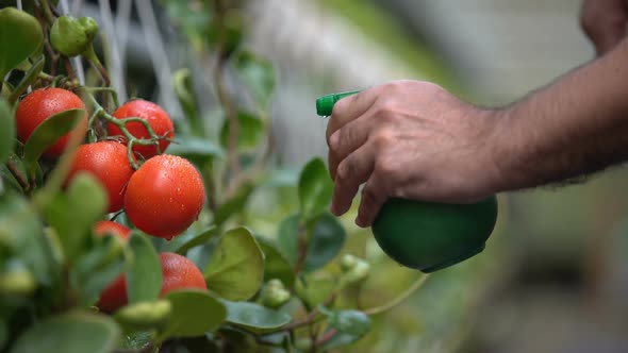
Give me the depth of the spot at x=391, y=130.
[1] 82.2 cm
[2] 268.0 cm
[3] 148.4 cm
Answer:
[1]
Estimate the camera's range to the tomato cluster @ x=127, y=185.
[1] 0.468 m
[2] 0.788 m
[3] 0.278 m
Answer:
[2]
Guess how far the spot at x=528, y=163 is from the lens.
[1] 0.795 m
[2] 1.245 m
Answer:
[1]
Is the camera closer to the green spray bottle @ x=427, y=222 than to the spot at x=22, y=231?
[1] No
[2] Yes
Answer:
[1]
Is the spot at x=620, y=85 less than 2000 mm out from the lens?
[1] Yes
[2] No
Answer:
[1]
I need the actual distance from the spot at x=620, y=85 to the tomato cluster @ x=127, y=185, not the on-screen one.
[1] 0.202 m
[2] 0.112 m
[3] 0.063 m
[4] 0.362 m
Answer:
[4]
